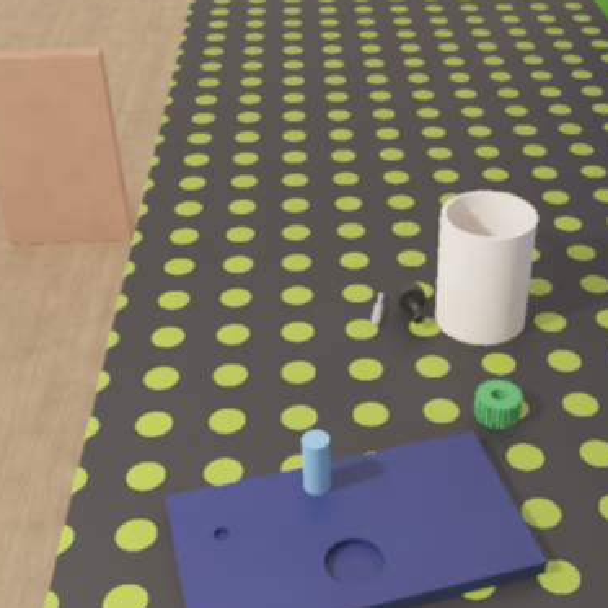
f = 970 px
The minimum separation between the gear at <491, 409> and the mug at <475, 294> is 6.7 cm.
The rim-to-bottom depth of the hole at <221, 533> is 0.4 cm.
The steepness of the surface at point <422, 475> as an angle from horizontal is 0°.
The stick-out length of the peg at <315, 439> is 4.1 cm.
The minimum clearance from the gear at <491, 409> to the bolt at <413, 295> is 9.5 cm.
